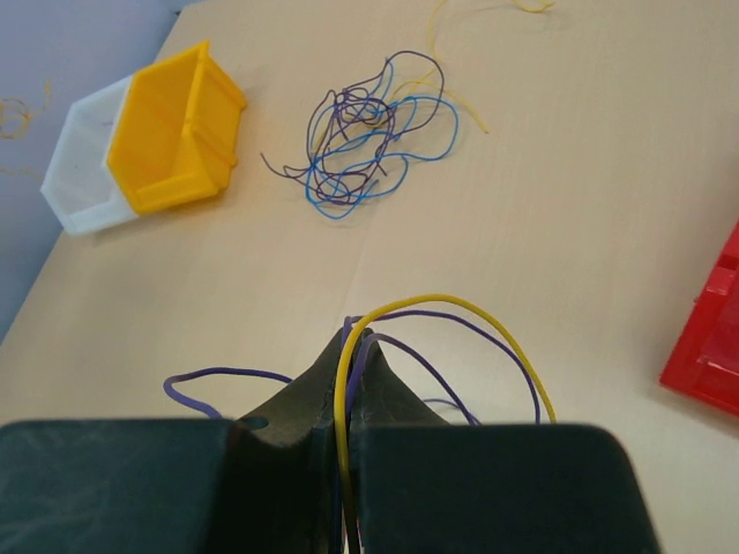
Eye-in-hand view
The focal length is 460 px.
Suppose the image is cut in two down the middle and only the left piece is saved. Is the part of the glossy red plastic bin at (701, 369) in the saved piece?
no

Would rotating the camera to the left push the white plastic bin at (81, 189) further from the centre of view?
no

